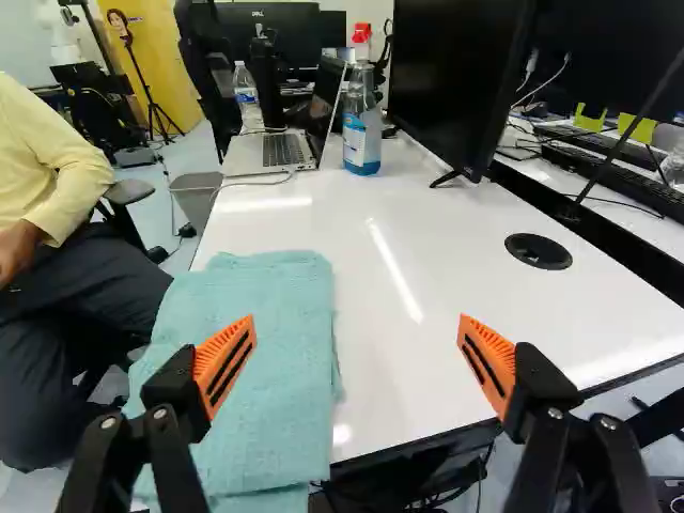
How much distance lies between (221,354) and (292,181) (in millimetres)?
504

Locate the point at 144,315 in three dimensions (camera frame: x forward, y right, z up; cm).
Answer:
(55.6, -45.6, -10.8)

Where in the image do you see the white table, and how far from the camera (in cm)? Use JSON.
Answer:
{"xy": [428, 362], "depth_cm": 24.5}

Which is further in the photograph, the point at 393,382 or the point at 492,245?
the point at 492,245

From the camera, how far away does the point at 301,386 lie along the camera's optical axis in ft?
0.701

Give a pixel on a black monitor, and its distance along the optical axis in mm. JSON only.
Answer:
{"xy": [457, 84], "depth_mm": 481}

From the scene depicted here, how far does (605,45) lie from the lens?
1.268 ft

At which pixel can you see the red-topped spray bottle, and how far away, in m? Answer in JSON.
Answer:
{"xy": [361, 123], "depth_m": 0.529}

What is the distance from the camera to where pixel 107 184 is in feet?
1.714

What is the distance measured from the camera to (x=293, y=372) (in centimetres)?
22.3

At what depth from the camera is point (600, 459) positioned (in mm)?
87

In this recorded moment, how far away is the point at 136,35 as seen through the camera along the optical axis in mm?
2288

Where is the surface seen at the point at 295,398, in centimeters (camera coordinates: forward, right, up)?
(20.6, -4.5, -10.6)

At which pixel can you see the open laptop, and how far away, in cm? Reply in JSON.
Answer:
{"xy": [279, 152], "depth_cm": 67.9}

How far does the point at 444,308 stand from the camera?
29.6 centimetres

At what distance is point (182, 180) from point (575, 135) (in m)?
1.923

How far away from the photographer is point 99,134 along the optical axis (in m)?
2.674

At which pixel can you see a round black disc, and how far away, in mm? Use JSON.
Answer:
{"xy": [538, 250], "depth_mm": 376}

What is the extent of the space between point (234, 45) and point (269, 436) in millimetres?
1603

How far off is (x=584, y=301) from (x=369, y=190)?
39.4cm

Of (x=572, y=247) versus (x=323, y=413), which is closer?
(x=323, y=413)

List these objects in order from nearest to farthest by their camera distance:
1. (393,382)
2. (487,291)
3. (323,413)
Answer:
(323,413) → (393,382) → (487,291)
